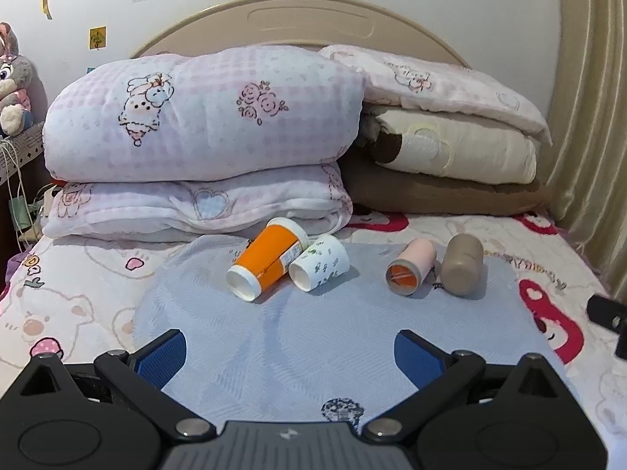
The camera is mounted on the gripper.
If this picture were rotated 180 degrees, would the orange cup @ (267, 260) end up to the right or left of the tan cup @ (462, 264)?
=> right
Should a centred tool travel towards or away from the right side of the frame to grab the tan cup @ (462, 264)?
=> towards
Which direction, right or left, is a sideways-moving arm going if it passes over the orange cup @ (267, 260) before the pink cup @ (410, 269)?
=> right
